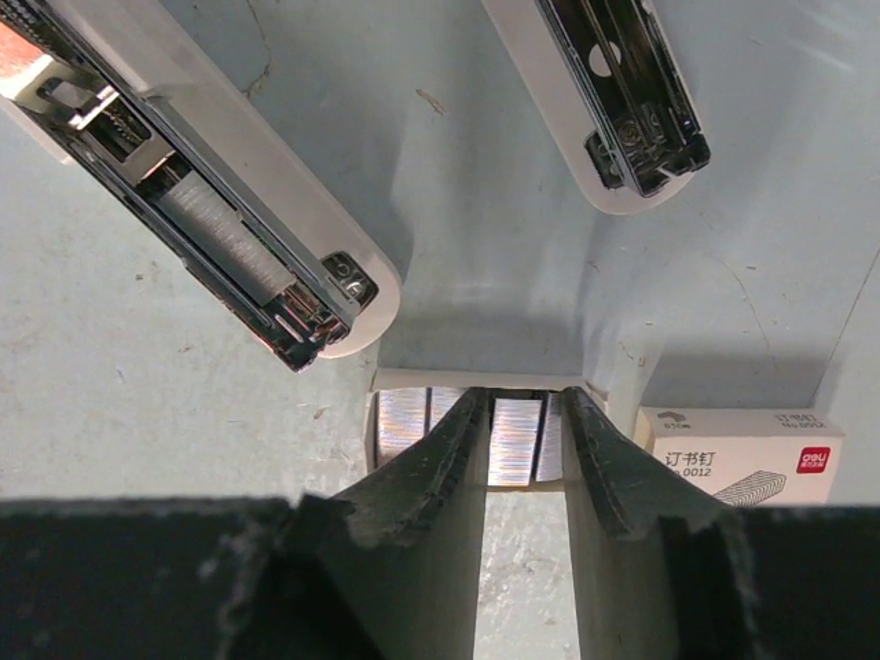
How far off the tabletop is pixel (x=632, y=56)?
~3.0 cm
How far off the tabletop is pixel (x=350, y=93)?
~0.0 cm
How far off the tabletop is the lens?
~13.9 cm
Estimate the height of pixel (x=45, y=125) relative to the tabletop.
~2.7 cm
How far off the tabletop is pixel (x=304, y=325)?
~2.7 cm
